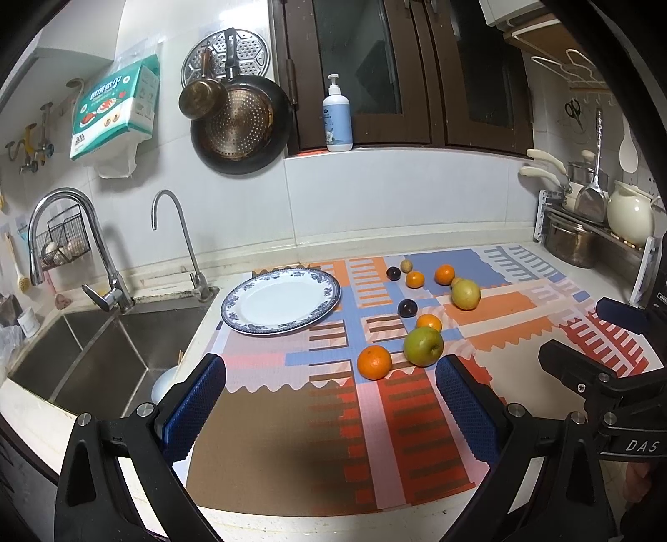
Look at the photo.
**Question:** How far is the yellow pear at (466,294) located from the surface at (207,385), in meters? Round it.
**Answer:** Approximately 0.38 meters.

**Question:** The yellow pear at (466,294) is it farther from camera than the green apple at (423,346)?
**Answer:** Yes

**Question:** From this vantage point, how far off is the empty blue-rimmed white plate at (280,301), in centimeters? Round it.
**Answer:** The camera is 46 centimeters from the empty blue-rimmed white plate at (280,301).

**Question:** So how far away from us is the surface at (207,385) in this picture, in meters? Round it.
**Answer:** That's 0.09 meters.

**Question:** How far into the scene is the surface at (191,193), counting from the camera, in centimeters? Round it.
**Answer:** 52 centimeters, roughly.

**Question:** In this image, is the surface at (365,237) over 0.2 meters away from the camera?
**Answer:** Yes

